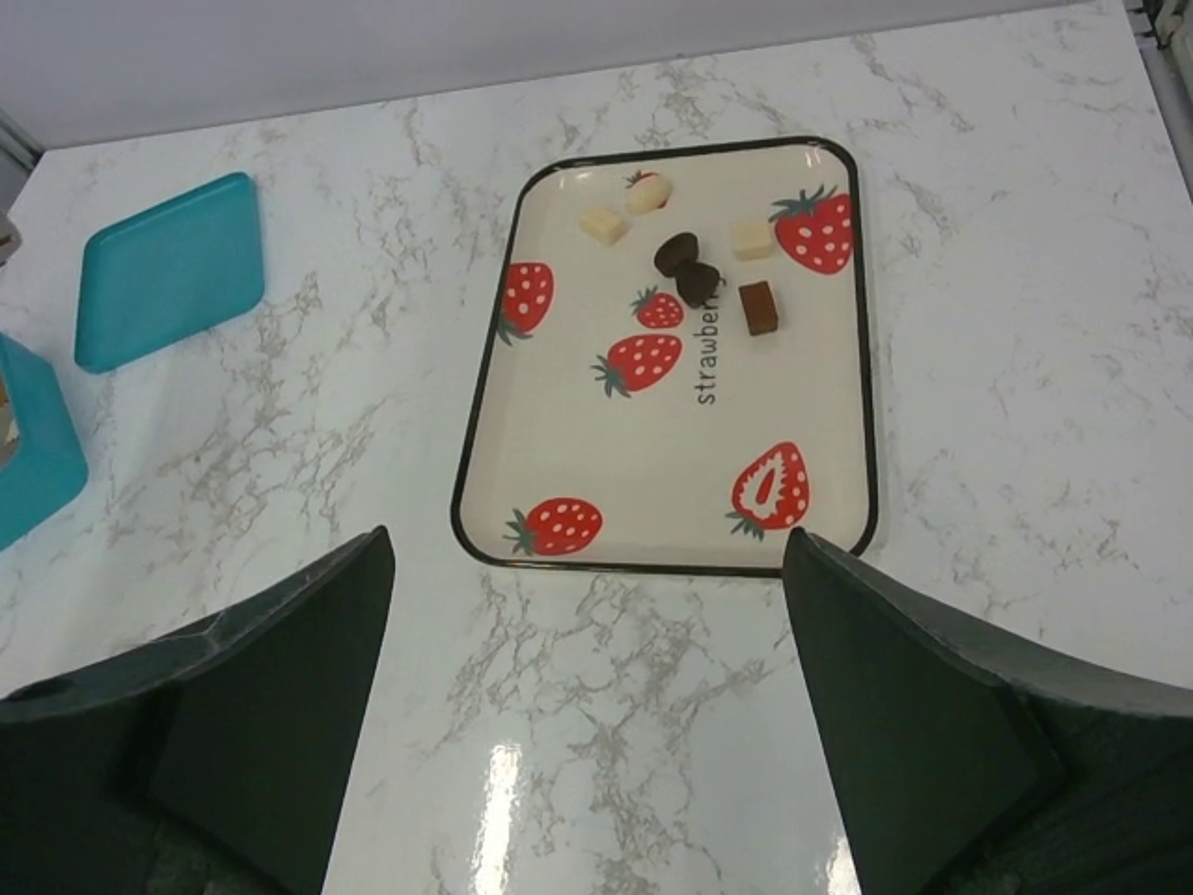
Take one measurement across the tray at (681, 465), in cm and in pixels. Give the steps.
Real span ~ 26.7 cm
Edges: (482, 370), (868, 352)
Span in pixels = sqrt((868 - 482)**2 + (370 - 352)**2) = 386 px
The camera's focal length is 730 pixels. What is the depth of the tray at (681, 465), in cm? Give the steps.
Depth = focal length * real span / span in pixels = 730 * 26.7 / 386 = 50.5 cm
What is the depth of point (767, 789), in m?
0.38
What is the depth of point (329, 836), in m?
0.11
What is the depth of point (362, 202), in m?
0.67
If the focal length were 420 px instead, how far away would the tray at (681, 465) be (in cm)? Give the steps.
Depth = focal length * real span / span in pixels = 420 * 26.7 / 386 = 29.1 cm
